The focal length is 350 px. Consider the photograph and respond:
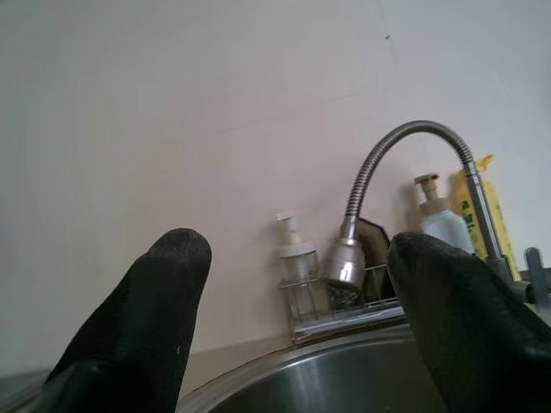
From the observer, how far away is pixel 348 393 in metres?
0.44

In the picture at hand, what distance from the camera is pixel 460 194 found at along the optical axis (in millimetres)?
484

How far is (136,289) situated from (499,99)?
0.62 m

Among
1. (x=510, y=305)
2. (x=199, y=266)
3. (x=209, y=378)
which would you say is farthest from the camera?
(x=209, y=378)

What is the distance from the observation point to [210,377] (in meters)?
0.43

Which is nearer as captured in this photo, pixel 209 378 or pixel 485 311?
pixel 485 311

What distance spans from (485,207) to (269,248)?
1.028 ft

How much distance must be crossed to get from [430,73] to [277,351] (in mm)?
474

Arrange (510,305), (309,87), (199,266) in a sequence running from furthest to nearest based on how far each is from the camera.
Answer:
(309,87), (199,266), (510,305)

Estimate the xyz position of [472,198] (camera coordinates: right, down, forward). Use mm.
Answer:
(254, -10, 458)

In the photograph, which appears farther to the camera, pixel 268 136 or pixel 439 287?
pixel 268 136

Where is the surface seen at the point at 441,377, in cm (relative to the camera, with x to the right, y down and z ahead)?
(3.5, 3.6, 7.4)

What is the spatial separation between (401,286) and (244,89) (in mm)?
543

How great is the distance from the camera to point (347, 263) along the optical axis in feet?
1.09

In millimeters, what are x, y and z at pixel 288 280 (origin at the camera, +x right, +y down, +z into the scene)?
(16, 115, 536)

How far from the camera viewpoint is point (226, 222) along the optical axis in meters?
0.58

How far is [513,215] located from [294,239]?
0.33 meters

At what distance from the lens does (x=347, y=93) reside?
56.4cm

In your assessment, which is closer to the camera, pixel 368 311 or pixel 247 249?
pixel 368 311

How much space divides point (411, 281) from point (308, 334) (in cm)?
40.9

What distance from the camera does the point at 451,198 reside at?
493 millimetres

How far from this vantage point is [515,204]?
1.708ft

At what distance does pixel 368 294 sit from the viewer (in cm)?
48.6
